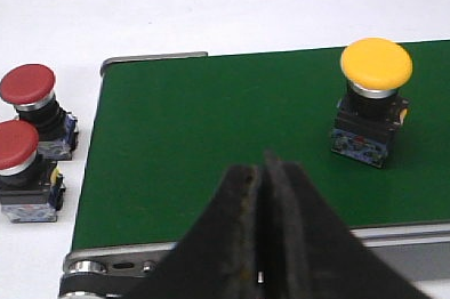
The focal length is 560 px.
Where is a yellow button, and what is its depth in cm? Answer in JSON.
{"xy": [376, 63], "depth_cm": 30.5}
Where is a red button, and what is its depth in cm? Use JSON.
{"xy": [25, 85], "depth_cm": 39.2}
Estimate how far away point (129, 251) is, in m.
0.31
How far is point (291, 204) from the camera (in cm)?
9.7
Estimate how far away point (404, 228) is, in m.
0.32
